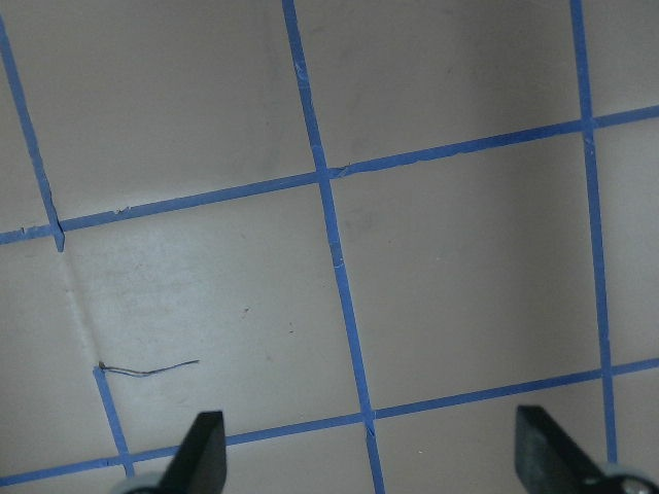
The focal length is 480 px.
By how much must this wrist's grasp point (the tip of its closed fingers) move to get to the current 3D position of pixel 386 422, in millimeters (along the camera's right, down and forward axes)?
(43, 117, 318)

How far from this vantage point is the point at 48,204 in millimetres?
430

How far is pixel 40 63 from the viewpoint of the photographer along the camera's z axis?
16.02 inches

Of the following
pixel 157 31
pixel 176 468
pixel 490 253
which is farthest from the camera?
pixel 490 253

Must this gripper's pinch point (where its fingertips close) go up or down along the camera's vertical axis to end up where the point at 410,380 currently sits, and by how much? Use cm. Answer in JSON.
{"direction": "down", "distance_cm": 7.3}

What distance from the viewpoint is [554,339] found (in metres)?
0.463

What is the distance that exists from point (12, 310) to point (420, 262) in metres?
0.386

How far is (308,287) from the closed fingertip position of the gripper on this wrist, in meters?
0.292

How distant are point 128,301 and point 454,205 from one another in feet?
1.036

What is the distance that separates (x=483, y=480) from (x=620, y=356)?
0.185 m

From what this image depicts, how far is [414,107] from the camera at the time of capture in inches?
16.51

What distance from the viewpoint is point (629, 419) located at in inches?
18.94

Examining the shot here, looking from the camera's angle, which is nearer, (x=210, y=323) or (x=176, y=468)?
(x=176, y=468)

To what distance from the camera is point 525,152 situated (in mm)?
428

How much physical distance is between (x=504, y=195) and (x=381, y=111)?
13.5 centimetres

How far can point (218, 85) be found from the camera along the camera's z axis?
1.355ft

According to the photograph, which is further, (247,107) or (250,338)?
(250,338)

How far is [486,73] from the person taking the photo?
415mm

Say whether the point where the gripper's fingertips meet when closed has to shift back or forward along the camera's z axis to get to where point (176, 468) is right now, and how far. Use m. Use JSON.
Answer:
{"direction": "back", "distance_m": 0.048}

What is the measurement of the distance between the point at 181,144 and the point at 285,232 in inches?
4.70

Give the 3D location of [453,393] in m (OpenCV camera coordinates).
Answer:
(0.120, 0.145, 0.473)

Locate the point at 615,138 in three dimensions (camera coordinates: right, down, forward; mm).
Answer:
(254, -97, 427)

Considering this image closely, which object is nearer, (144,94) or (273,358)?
(144,94)

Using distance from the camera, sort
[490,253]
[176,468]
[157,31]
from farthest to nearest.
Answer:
[490,253] → [157,31] → [176,468]

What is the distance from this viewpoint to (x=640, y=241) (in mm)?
446

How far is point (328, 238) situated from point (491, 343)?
188 millimetres

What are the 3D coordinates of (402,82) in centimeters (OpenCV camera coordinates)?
(6.1, -14.2, 41.5)
